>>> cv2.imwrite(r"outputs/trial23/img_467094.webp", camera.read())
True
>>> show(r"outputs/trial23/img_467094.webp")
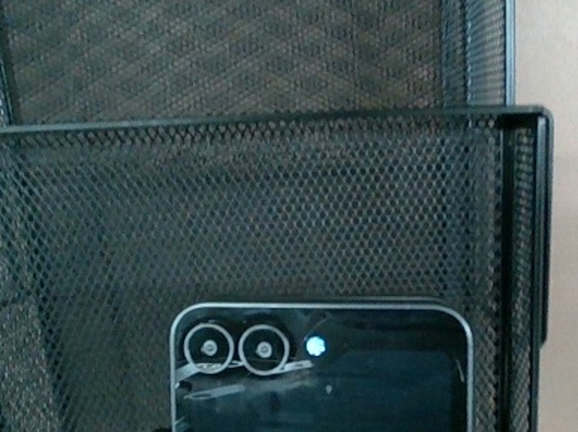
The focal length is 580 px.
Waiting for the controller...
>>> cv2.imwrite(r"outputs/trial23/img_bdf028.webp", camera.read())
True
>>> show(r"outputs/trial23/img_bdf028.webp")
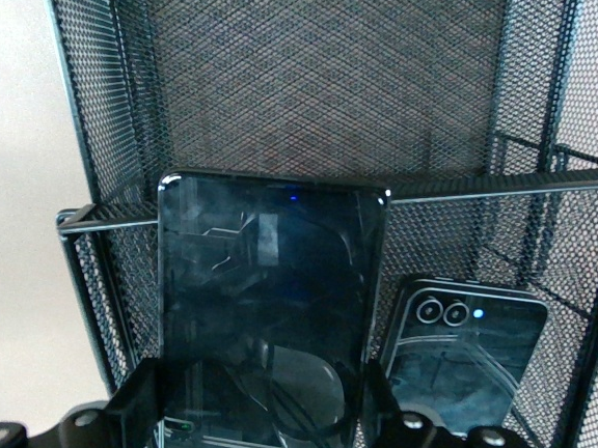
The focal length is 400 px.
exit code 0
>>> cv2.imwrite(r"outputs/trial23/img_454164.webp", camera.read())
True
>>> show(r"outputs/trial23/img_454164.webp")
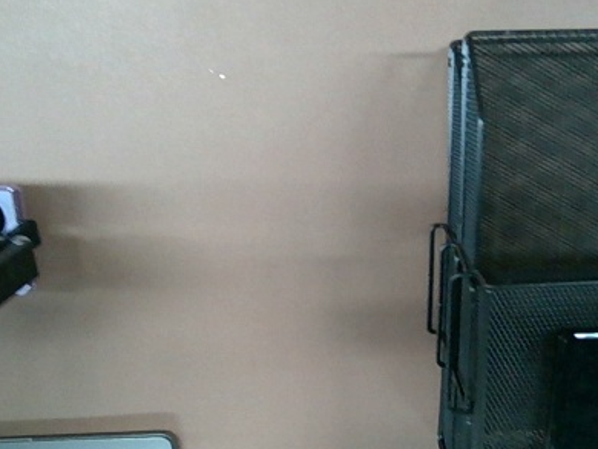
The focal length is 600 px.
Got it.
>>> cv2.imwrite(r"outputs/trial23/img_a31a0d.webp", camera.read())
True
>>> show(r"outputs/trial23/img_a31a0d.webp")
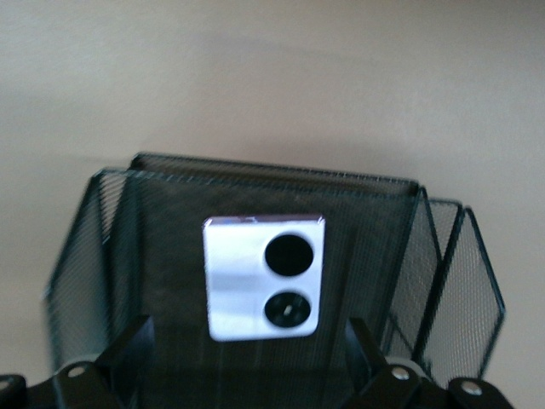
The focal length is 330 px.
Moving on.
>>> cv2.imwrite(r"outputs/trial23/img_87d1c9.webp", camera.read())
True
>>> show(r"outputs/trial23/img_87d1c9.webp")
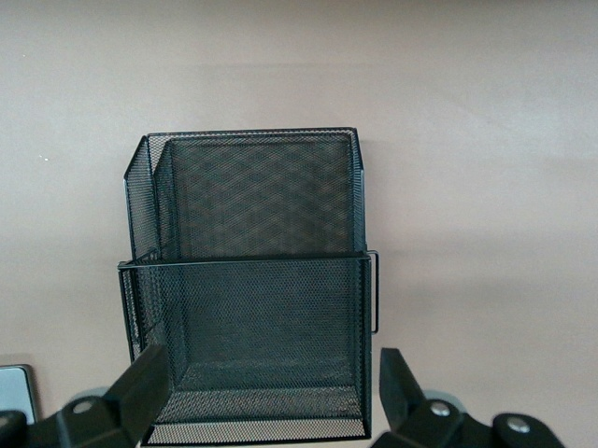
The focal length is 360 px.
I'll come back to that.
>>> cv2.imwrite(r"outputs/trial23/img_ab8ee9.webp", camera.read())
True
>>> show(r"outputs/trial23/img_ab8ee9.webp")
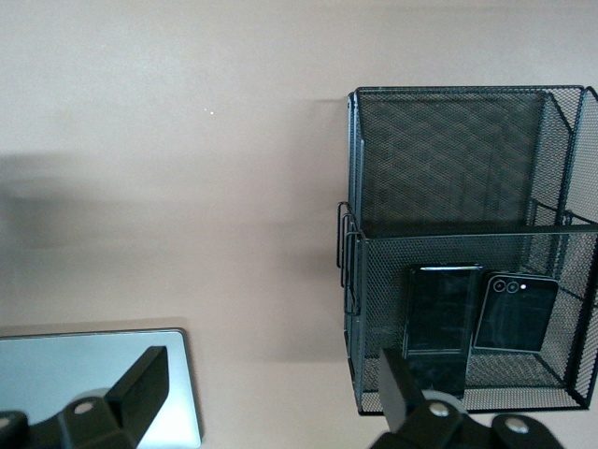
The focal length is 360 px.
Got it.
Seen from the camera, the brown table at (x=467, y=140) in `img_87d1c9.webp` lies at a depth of 48.5 centimeters.
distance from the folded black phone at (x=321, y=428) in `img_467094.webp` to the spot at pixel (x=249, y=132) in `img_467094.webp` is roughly 9.7 centimeters
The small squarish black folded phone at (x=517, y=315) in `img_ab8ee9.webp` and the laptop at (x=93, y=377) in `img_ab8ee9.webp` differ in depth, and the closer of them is the small squarish black folded phone.
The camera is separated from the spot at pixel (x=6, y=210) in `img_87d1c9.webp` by 49.4 centimeters.
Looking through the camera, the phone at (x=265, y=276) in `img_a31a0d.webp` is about 20.8 centimeters away.
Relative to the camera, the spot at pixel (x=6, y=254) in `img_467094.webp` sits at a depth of 32.5 centimeters.
